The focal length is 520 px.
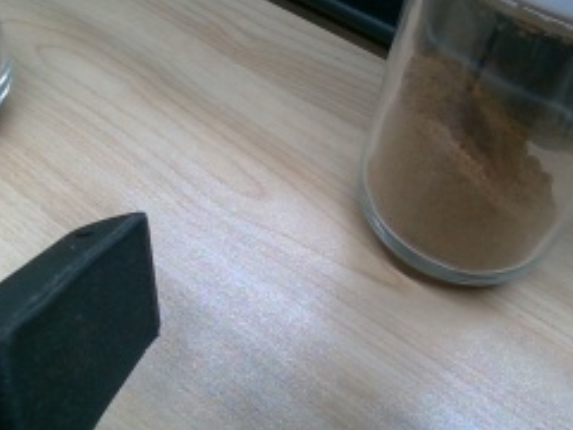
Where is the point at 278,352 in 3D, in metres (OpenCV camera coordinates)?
(-0.001, 0.032, 0.126)

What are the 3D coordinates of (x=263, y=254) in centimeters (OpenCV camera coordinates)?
(-0.6, 1.1, 14.4)

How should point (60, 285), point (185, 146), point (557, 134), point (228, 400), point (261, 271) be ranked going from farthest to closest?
point (185, 146) > point (261, 271) > point (228, 400) > point (557, 134) > point (60, 285)

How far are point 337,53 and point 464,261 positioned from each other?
0.120 metres

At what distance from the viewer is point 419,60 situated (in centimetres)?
10.5

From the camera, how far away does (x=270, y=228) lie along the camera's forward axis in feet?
0.492

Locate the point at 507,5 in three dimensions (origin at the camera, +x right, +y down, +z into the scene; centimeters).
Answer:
(3.7, -3.5, 8.2)

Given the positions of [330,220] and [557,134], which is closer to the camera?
[557,134]

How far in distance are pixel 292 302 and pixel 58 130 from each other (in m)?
0.092

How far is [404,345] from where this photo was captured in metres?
0.129

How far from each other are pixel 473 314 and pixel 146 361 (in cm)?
8.3

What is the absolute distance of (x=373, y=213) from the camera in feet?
0.469

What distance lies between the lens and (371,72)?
0.687 feet

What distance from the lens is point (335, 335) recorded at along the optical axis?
12.9 cm

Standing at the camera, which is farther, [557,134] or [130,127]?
[130,127]

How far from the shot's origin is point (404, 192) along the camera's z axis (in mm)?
127

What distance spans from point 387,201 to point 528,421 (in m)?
0.063

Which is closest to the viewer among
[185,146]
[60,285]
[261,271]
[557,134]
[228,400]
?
[60,285]

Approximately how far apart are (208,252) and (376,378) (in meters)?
0.054

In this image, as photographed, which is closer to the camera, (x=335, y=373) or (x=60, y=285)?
(x=60, y=285)

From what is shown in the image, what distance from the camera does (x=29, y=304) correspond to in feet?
0.214

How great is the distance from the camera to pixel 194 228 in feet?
0.484

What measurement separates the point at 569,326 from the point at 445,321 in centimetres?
3.7
